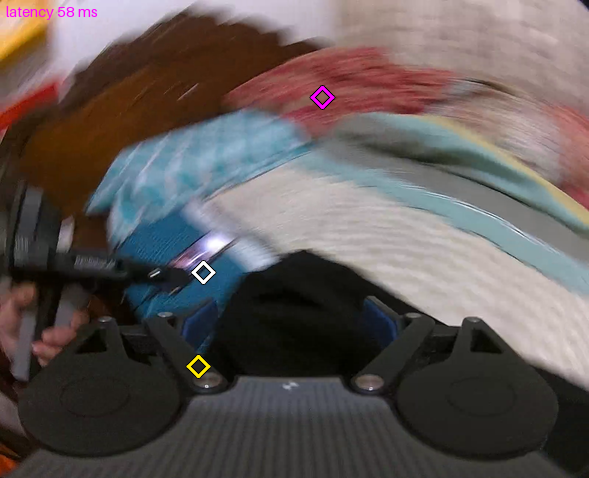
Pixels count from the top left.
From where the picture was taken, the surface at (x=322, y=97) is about 85.2 cm away.
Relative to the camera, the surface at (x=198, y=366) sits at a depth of 6.1 cm.
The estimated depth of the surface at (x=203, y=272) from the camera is 41.6 cm.
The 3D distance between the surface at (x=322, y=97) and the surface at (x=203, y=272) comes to 73.3 cm.
